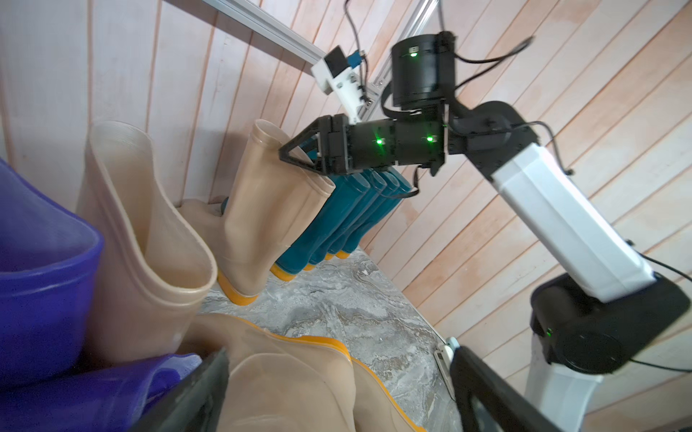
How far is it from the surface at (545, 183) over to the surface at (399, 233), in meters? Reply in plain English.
The vector from the surface at (545, 183) to the surface at (399, 233) has a length of 0.557 meters.

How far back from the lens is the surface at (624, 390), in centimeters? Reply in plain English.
The distance between the lens and the surface at (624, 390) is 54.7 centimeters.

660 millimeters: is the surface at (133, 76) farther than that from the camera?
No

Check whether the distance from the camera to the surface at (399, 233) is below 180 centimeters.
Yes

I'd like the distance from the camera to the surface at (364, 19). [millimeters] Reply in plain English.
From where the picture was taken, the surface at (364, 19) is about 560 millimeters away.

